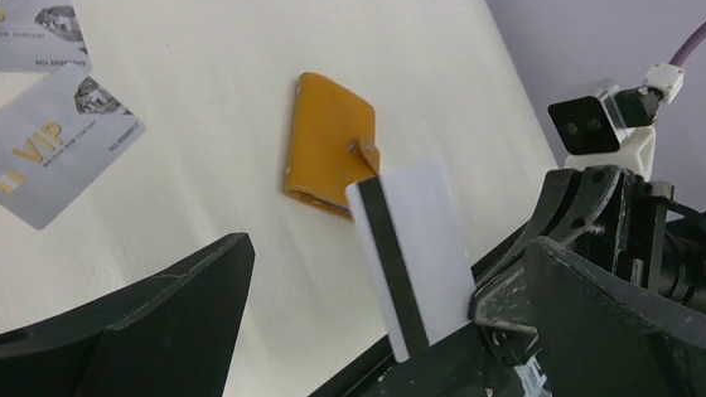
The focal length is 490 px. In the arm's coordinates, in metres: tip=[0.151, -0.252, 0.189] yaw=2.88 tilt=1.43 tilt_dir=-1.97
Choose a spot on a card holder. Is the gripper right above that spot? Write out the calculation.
Card holder: at (334, 154)
Going straight down, the gripper lands at: (154, 335)
Offset right in the picture ≈ 0.098 m
Offset up in the picture ≈ 0.149 m
Picture right, in the arm's axes = (cos(yaw), sin(yaw)) = (cos(2.88), sin(2.88)) = (-0.966, 0.259)
Picture up, in the arm's axes = (-sin(yaw), cos(yaw)) = (-0.259, -0.966)
Move = offset right × picture right + offset up × picture up = 0.098 × (-0.966, 0.259) + 0.149 × (-0.259, -0.966) = (-0.133, -0.119) m
Target = tip + move = (0.151, -0.252) + (-0.133, -0.119) = (0.018, -0.371) m
Distance to move = √((-0.133)² + (-0.119)²) = 0.178 m
Lined up (within 0.02 m)? 0.178 ≥ 0.02, so no
